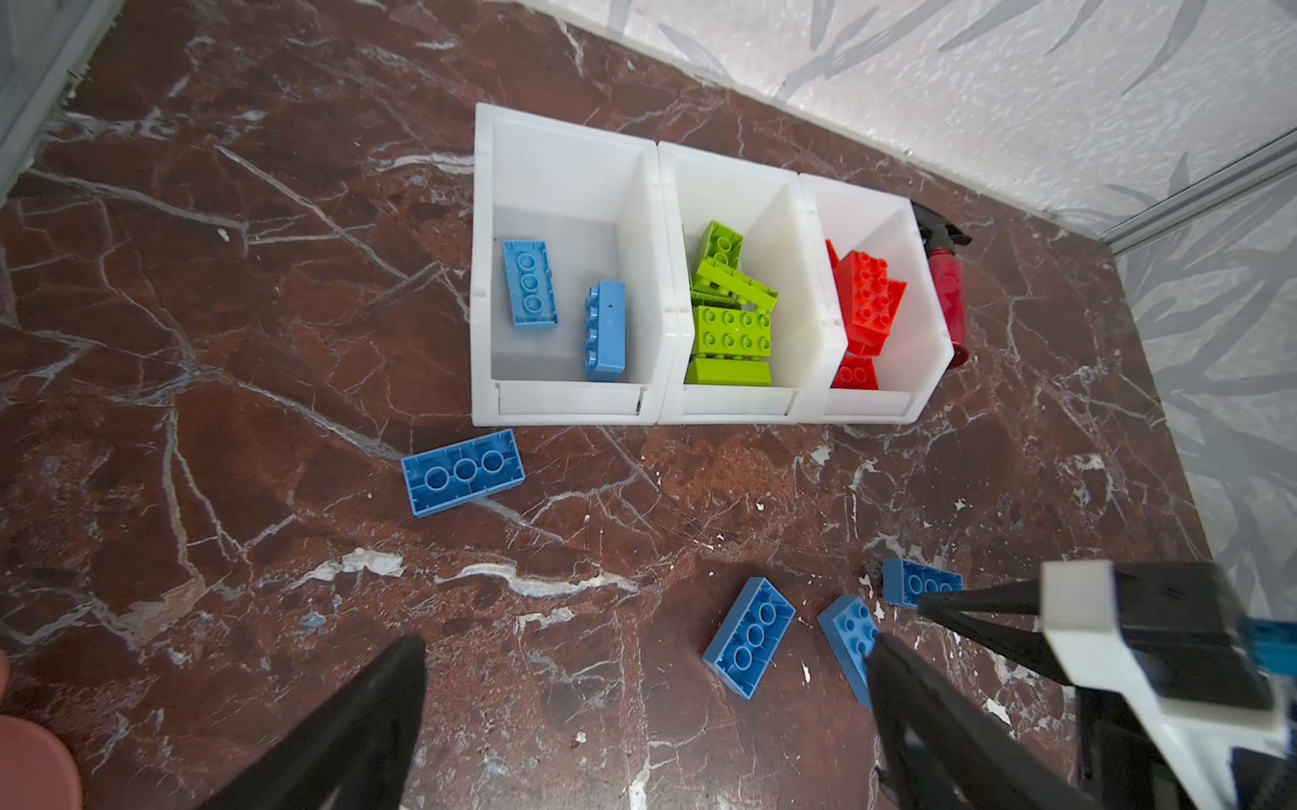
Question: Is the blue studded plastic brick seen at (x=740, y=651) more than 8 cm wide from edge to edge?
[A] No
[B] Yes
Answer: [A]

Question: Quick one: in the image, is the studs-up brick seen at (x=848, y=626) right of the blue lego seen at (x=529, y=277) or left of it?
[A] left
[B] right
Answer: [B]

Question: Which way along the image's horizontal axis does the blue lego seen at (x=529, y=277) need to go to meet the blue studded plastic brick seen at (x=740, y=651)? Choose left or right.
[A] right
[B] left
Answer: [A]

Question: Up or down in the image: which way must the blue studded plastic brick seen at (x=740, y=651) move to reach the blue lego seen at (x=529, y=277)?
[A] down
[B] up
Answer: [B]

